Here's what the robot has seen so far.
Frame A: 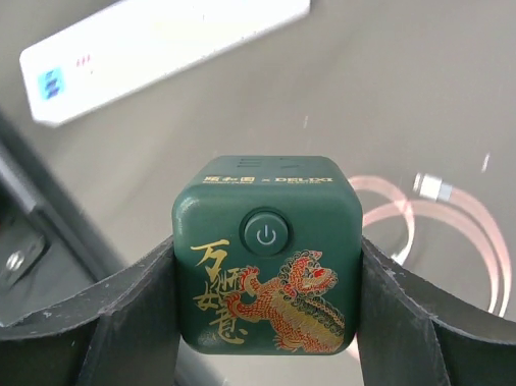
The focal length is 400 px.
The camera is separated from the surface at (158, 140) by 40.6 centimeters.
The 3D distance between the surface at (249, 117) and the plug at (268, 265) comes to 27.7 centimeters.
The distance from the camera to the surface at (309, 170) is 13.5 centimeters.
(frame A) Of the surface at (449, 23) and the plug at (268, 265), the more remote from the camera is the surface at (449, 23).
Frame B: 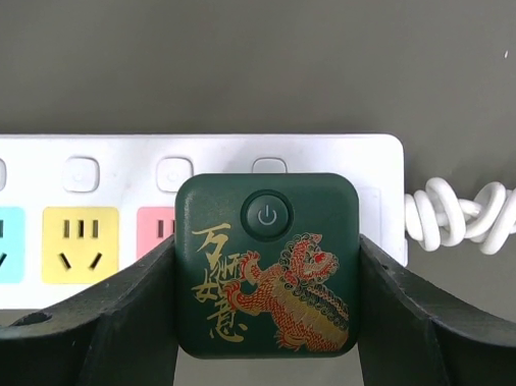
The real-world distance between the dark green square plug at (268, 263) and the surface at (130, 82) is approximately 13.4 centimeters.
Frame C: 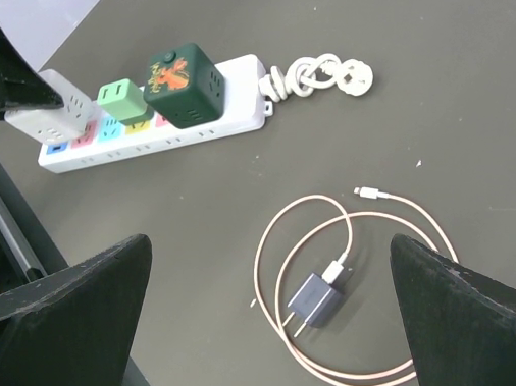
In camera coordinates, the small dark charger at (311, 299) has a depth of 30.0 centimeters.
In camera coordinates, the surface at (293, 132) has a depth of 39.8 centimeters.
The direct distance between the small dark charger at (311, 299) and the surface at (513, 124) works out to 21.4 centimeters.
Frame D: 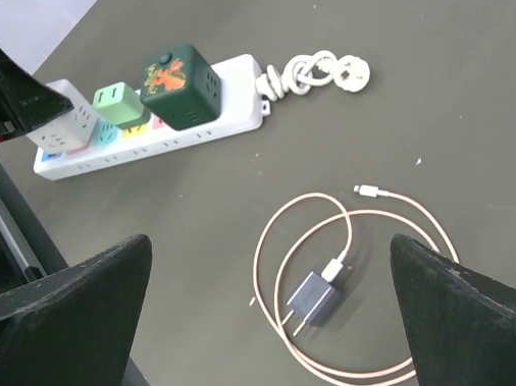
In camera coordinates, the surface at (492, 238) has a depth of 28.4 centimeters.
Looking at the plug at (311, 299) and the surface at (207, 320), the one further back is the surface at (207, 320).
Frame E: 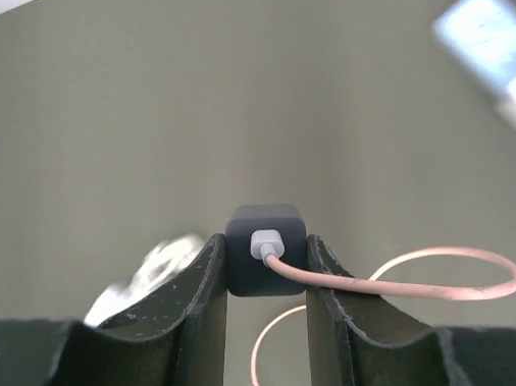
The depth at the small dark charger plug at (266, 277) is 13.4 centimeters.
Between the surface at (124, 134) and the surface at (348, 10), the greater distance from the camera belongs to the surface at (124, 134).
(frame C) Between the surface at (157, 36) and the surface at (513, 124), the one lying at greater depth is the surface at (157, 36).
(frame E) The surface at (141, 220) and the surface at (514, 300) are 39.7 centimeters apart.
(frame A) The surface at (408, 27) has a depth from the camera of 34.0 centimeters.
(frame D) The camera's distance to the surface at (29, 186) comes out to 54.8 centimeters.
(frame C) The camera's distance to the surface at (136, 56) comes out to 55.8 centimeters.
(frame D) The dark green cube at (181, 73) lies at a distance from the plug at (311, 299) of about 22.7 centimeters.
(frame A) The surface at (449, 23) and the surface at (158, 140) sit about 29.0 centimeters from each other.
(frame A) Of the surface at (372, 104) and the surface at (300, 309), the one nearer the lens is the surface at (300, 309).
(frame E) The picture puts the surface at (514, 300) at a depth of 32.3 centimeters.
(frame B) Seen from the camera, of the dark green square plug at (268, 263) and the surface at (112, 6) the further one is the surface at (112, 6).
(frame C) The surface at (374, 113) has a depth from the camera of 36.6 centimeters.
